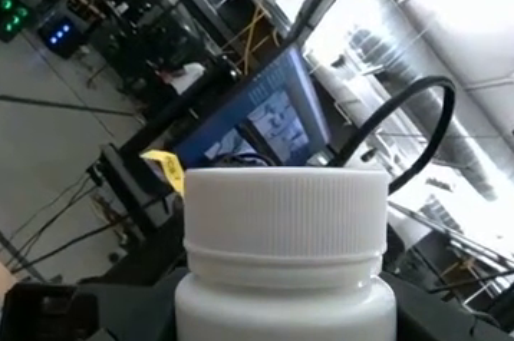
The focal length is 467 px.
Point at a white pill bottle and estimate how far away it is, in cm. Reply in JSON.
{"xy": [286, 267], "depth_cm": 7.1}
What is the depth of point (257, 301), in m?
0.073
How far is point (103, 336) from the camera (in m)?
0.072
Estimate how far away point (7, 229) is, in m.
2.494
